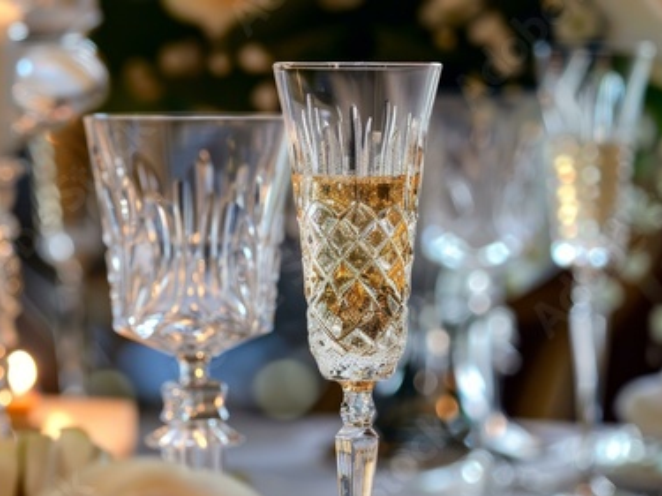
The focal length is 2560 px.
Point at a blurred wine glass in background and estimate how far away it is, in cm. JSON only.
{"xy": [481, 244], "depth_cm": 131.2}
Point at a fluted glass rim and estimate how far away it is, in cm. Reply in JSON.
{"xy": [188, 117], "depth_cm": 101.2}
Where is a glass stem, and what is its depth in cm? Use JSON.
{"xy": [586, 362], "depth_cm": 128.2}
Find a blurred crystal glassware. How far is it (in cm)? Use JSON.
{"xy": [588, 223], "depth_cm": 125.9}
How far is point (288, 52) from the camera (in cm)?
133.4
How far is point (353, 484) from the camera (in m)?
0.94
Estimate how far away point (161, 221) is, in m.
1.03
